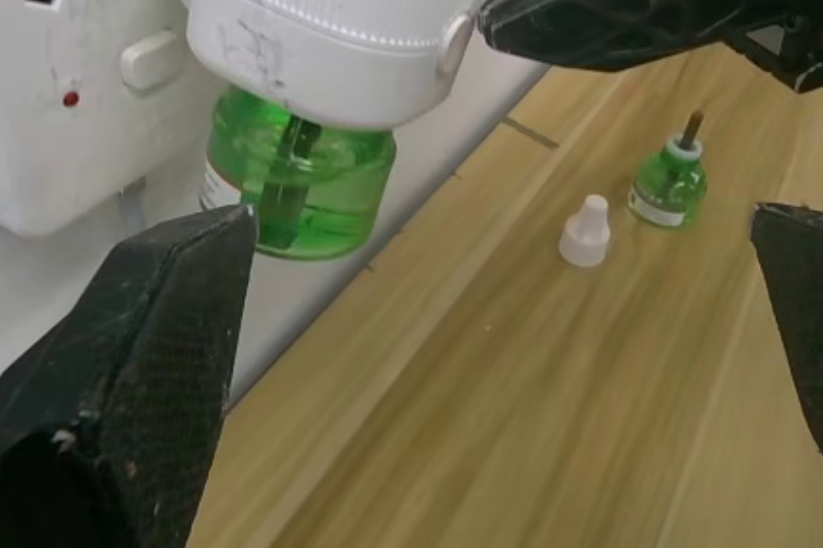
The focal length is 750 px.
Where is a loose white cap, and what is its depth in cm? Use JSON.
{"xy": [588, 234], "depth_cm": 42.2}
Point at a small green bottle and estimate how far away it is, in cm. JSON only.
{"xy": [672, 182], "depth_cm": 44.4}
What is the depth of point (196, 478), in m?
0.08
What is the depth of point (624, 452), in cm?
34.2
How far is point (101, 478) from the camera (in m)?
0.06
